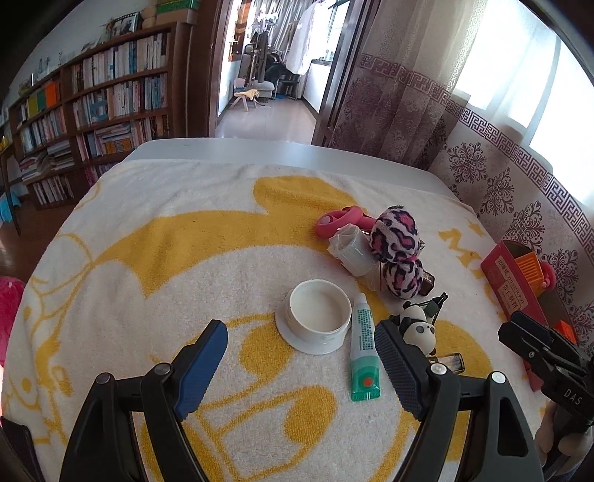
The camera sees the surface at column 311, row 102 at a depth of 127.6 inches.
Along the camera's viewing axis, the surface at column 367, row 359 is 6.3 inches out.
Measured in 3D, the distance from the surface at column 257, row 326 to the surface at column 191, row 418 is 3.6 inches.
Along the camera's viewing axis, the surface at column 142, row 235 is 8.2 inches out.
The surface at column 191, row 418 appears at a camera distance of 4.5 inches.
